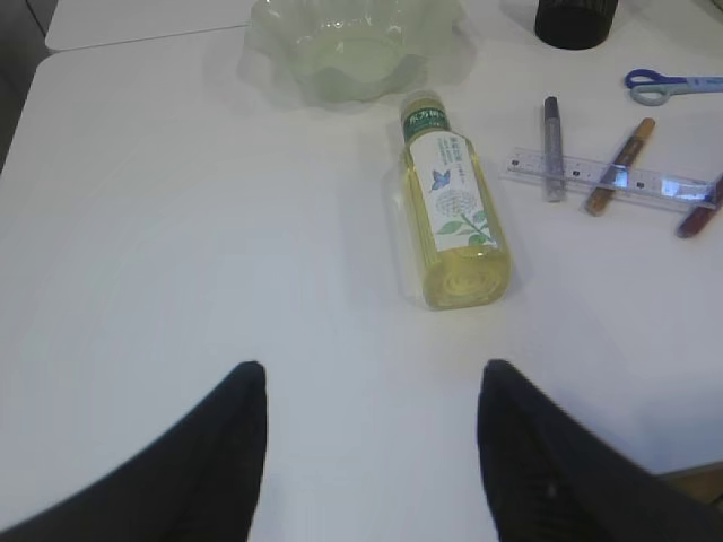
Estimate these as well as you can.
gripper approach distance the bottle @ (455, 225)	264 mm
tool tip to the ruler	419 mm
the bottle @ (455, 225) L/R of the fingertips	right
